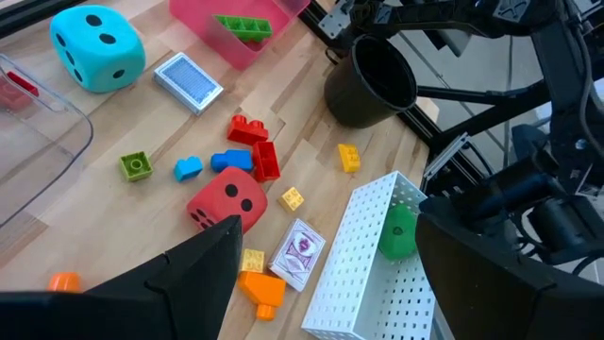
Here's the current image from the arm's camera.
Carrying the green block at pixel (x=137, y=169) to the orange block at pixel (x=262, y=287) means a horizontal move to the right in the frame.
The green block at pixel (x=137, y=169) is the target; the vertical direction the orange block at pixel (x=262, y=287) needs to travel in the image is up.
